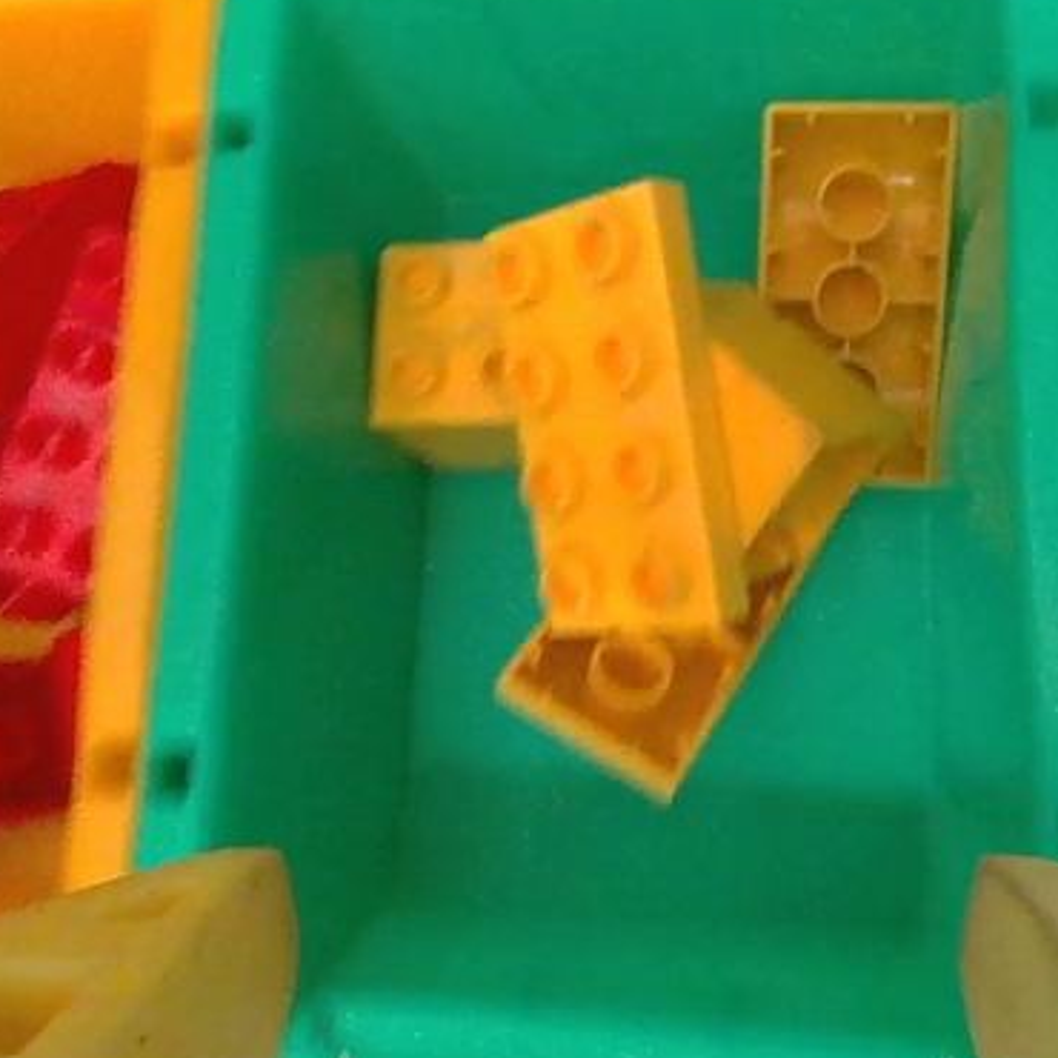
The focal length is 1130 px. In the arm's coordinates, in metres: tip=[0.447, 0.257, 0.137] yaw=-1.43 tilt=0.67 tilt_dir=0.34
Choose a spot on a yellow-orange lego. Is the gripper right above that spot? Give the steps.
Yellow-orange lego: at (636, 699)
Spot straight below the gripper: (724, 804)
Gap right in the picture ~ -0.010 m
Gap up in the picture ~ 0.019 m
Picture right, in the arm's axes = (cos(yaw), sin(yaw)) = (cos(-1.43), sin(-1.43)) = (0.140, -0.990)
Picture up, in the arm's axes = (-sin(yaw), cos(yaw)) = (0.990, 0.140)
Move = gap right * picture right + gap up * picture up = -0.010 * (0.140, -0.990) + 0.019 * (0.990, 0.140) = (0.017, 0.013) m
New position = tip + move = (0.447, 0.257) + (0.017, 0.013) = (0.464, 0.270) m
Length of the move = sqrt(0.017**2 + 0.013**2) = 0.021 m
Lined up (within 0.02 m)? 0.021 >= 0.02, so no
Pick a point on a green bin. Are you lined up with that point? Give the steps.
Green bin: at (536, 942)
Spot straight below the gripper: (724, 804)
Gap right in the picture ~ -0.032 m
Gap up in the picture ~ -0.023 m
Picture right, in the arm's axes = (cos(yaw), sin(yaw)) = (cos(-1.43), sin(-1.43)) = (0.140, -0.990)
Picture up, in the arm's axes = (-sin(yaw), cos(yaw)) = (0.990, 0.140)
Move = gap right * picture right + gap up * picture up = -0.032 * (0.140, -0.990) + (-0.023) * (0.990, 0.140) = (-0.027, 0.028) m
New position = tip + move = (0.447, 0.257) + (-0.027, 0.028) = (0.420, 0.285) m
Length of the move = sqrt((-0.027)**2 + 0.028**2) = 0.039 m
Lined up (within 0.02 m)? 0.039 >= 0.02, so no
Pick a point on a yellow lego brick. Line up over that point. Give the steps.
Yellow lego brick: at (610, 378)
Spot straight below the gripper: (724, 804)
Gap right in the picture ~ -0.011 m
Gap up in the picture ~ 0.064 m
Picture right, in the arm's axes = (cos(yaw), sin(yaw)) = (cos(-1.43), sin(-1.43)) = (0.140, -0.990)
Picture up, in the arm's axes = (-sin(yaw), cos(yaw)) = (0.990, 0.140)
Move = gap right * picture right + gap up * picture up = -0.011 * (0.140, -0.990) + 0.064 * (0.990, 0.140) = (0.062, 0.020) m
New position = tip + move = (0.447, 0.257) + (0.062, 0.020) = (0.509, 0.277) m
Length of the move = sqrt(0.062**2 + 0.020**2) = 0.065 m
Lined up before the move (within 0.02 m)? 0.065 >= 0.02, so no
